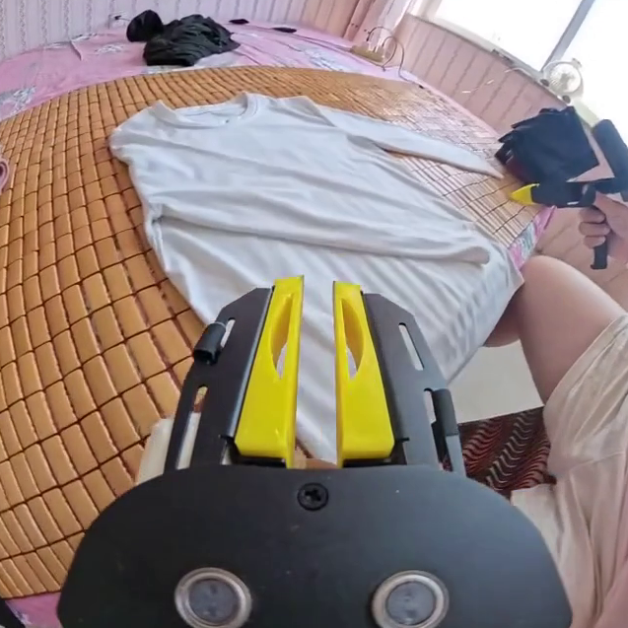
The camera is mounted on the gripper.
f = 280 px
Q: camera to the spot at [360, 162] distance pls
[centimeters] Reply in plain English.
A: In camera coordinates, the spot at [360, 162] has a depth of 40 cm.
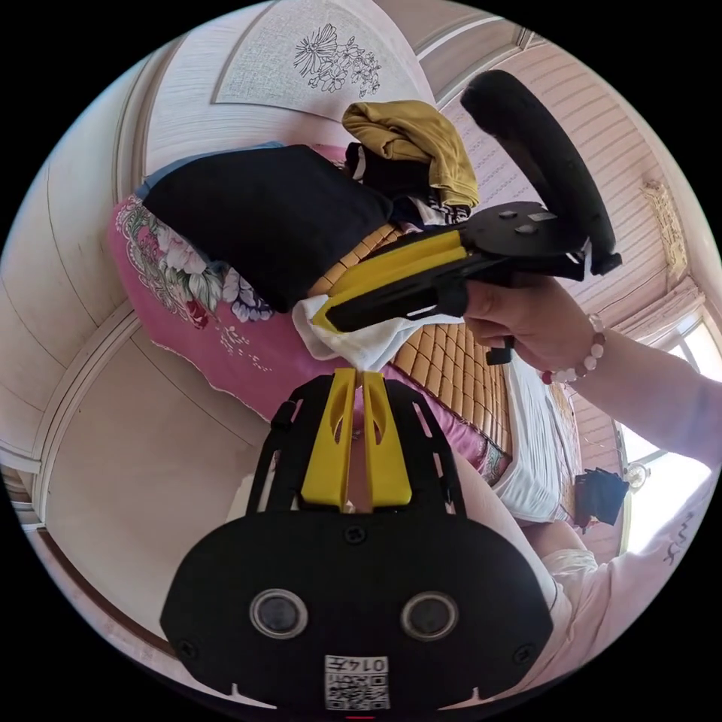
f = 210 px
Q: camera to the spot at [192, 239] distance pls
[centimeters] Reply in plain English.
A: In camera coordinates, the spot at [192, 239] has a depth of 16 cm.
